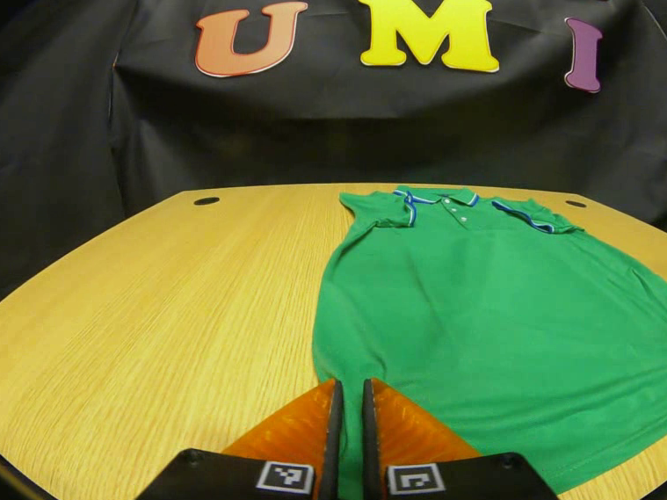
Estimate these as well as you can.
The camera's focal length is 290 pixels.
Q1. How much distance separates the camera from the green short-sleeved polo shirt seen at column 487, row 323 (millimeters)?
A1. Approximately 178 millimeters.

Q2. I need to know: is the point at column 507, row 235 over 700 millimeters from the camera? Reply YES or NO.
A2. NO

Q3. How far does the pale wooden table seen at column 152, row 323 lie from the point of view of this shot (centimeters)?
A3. The depth is 18.8 centimeters.

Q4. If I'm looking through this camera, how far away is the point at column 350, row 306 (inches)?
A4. Estimated at 8.2 inches.

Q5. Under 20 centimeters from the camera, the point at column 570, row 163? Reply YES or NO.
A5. NO

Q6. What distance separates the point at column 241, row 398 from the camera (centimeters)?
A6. Close to 13.4 centimeters.

